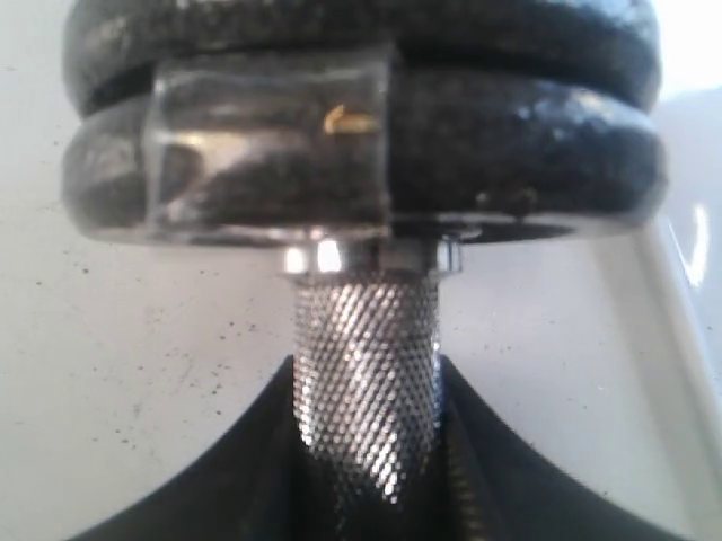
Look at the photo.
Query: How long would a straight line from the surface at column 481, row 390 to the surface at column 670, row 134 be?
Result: 11.8 centimetres
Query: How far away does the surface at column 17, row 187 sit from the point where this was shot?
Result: 11.8 centimetres
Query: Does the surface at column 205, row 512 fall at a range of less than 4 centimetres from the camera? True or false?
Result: false
